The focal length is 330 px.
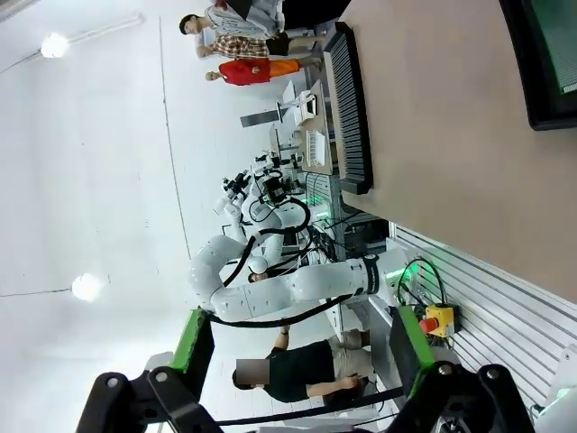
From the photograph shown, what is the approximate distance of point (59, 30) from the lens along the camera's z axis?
3664 mm

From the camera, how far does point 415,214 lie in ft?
2.091

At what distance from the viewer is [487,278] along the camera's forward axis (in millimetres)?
621

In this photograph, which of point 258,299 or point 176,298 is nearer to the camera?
point 258,299

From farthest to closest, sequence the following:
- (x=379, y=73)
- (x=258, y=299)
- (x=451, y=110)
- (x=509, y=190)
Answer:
1. (x=258, y=299)
2. (x=379, y=73)
3. (x=451, y=110)
4. (x=509, y=190)

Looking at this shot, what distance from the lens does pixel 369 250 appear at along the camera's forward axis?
228.0cm

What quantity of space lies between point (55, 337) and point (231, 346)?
316.9cm

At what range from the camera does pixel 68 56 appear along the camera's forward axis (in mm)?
3998

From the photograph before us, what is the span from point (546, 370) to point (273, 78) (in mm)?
5247

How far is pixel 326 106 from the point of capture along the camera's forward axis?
1.879m

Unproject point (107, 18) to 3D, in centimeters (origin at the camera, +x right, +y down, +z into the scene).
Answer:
(-296.4, -331.9, 390.3)

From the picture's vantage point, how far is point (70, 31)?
3788 millimetres

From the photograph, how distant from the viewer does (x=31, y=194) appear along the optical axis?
166.70 inches

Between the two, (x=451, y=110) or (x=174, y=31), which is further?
(x=174, y=31)

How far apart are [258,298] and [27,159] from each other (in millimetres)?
5516

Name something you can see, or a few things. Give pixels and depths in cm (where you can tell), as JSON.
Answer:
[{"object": "PCB", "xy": [560, 37]}, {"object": "tray", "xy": [527, 85], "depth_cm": 24.9}]

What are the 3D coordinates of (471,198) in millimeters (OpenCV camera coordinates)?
(275, -38, 440)

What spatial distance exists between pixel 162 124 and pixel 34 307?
399.8 cm
